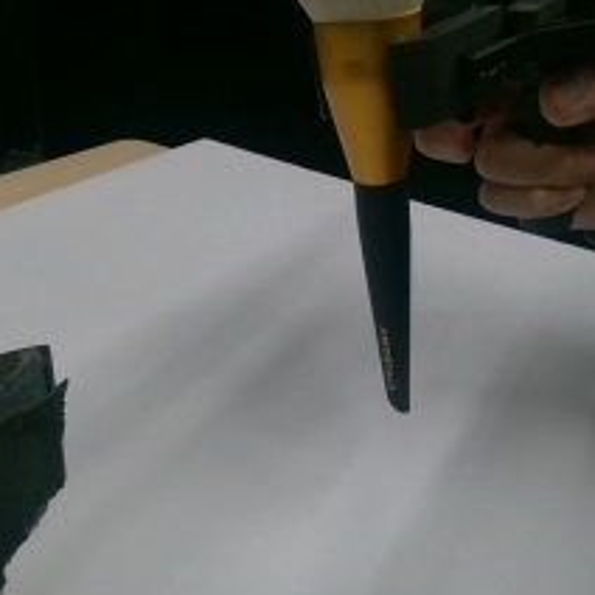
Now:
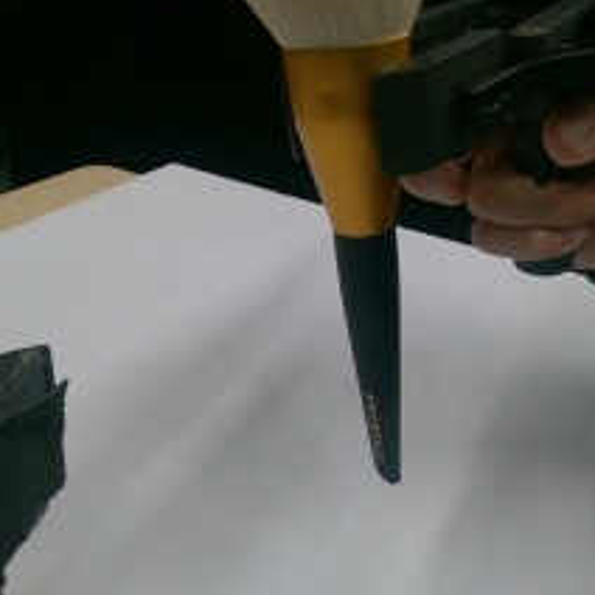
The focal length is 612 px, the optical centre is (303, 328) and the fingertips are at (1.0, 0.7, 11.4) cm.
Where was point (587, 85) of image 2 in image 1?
[576, 54]
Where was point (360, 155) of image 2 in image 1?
[378, 113]
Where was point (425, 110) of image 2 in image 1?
[433, 75]
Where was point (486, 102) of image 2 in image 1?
[485, 68]
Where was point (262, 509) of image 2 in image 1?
[279, 446]
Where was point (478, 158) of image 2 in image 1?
[487, 125]
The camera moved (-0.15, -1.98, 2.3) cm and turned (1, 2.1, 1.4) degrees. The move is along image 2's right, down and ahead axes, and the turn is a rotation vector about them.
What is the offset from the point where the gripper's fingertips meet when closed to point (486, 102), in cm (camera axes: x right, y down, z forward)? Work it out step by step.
In image 1: (485, 68)
Lens distortion: small
Without the rotation = (485, 68) rotated by (-1, -2.1, -1.4) degrees = (453, 79)
Parallax in x = 453 - 486 = -33 px
Pixels from centre = 453 - 303 = 150 px
Depth = (focal length * move right - pixels from centre * move ahead) / parallax = (612 * (-0.15) - 150 * 2.3) / (-33) = (-91.8 - 345) / (-33) = -436.8 / (-33) = 13.2 cm
Right of the camera = (x - centre x) * depth / focal length = (486 - 303) * 13.2 / 612 = 3.9 cm
Down from the camera = (y - centre y) * depth / focal length = (102 - 328) * 13.2 / 612 = -4.9 cm
From the fingertips = (right, down, depth) - fingertips = (3.9, -4.9, 13.2) - (1.0, 0.7, 11.4) = (2.9, -5.6, 1.8) cm
Between the fingers? no
